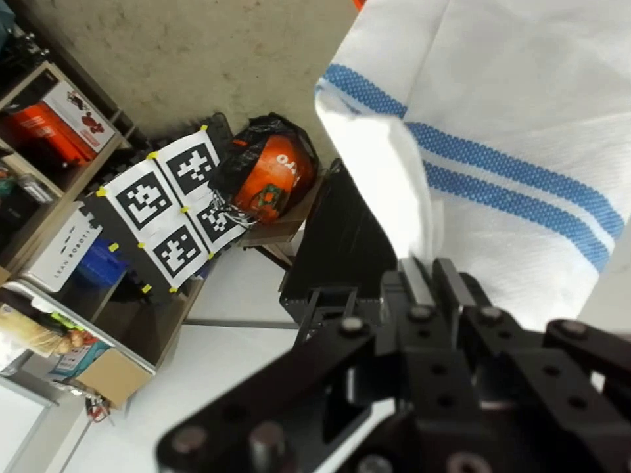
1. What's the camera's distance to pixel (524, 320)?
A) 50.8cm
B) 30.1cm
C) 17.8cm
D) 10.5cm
C
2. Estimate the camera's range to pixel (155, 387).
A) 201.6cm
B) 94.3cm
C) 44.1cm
A
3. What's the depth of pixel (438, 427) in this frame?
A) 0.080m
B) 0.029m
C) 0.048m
A
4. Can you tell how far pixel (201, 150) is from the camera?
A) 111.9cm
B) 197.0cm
B
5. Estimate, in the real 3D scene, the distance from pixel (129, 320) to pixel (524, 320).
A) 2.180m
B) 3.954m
A
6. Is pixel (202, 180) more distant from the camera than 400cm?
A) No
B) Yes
A
